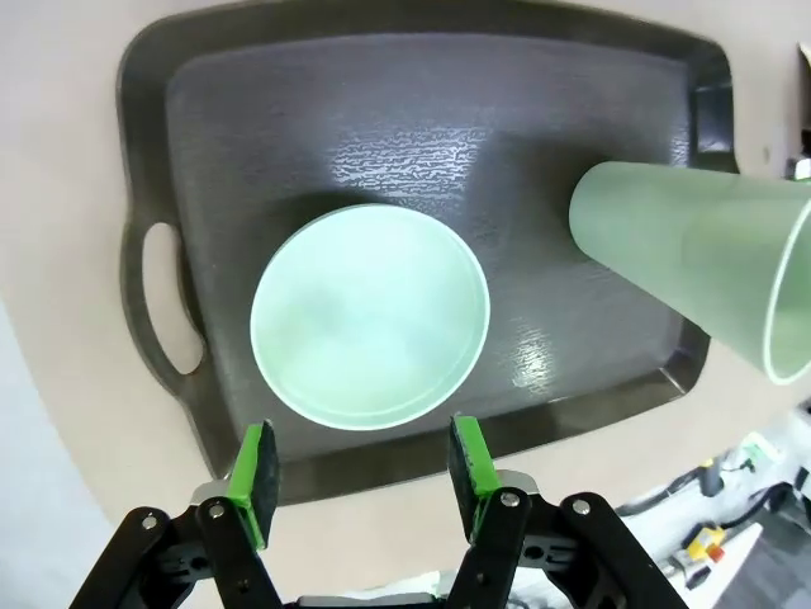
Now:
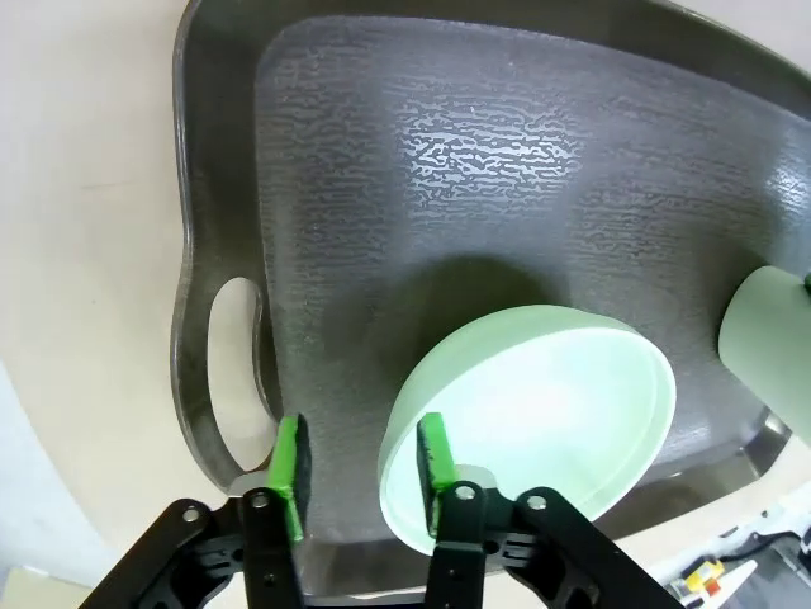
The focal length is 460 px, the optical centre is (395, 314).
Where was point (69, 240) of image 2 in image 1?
[59, 216]
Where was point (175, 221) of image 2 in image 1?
[125, 195]
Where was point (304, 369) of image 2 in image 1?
[216, 290]
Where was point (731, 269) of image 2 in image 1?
[562, 183]
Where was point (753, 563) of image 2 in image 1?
[758, 527]
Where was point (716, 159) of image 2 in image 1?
[513, 94]
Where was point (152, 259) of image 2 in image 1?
[112, 222]
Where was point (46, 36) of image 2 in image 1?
[40, 86]
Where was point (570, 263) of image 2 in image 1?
[397, 190]
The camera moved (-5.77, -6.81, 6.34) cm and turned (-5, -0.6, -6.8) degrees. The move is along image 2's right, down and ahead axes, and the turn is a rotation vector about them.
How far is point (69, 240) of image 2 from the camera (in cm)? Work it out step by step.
Match in image 1: (59, 216)
Lens distortion: too large to triangulate
Depth ≈ 14.1 cm
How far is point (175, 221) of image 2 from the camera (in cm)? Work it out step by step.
Match in image 1: (125, 195)
Lens distortion: too large to triangulate
Depth ≈ 14.7 cm
